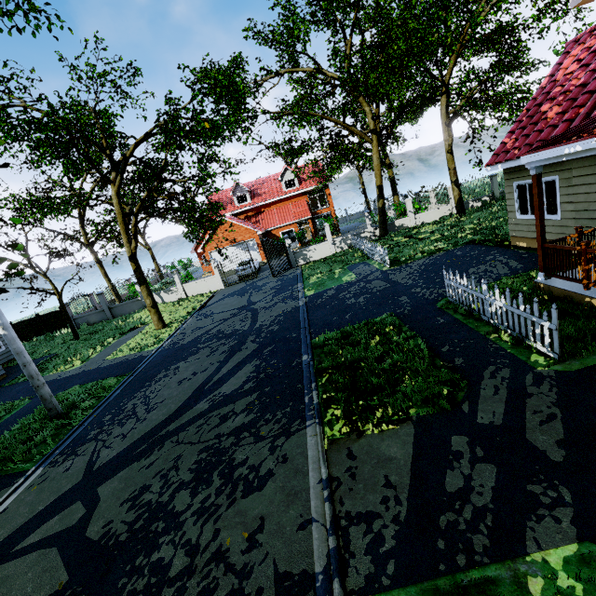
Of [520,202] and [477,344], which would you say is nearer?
[477,344]

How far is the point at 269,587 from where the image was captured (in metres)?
3.47

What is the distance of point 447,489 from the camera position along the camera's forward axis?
12.6 ft

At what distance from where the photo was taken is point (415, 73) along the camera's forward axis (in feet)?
64.6

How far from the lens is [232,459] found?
5.61 m

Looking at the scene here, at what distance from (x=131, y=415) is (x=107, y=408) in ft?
5.31

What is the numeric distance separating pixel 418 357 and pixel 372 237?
18.4 metres

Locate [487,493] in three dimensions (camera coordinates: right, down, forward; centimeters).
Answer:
(232, 239, 365)

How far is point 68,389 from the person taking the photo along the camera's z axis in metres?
11.4

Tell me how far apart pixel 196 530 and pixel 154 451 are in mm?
2662

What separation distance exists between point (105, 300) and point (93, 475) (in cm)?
2224

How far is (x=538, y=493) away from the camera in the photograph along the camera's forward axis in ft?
11.4

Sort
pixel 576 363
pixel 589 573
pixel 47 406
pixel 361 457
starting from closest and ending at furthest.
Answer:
pixel 589 573 < pixel 361 457 < pixel 576 363 < pixel 47 406

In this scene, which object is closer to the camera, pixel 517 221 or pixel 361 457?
pixel 361 457

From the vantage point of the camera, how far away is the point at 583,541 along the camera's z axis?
2.96 metres

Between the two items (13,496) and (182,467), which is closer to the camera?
(182,467)

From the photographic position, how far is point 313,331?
34.1 feet

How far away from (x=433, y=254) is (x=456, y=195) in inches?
374

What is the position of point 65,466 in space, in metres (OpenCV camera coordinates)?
(-5.45, 3.95, 7.00)

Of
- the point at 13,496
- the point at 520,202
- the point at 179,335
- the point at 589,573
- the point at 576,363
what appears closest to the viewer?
the point at 589,573

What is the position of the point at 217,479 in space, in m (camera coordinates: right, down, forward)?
(-1.42, 3.19, 5.25)

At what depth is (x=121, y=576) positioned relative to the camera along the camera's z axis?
161 inches

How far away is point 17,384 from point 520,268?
21.6 metres
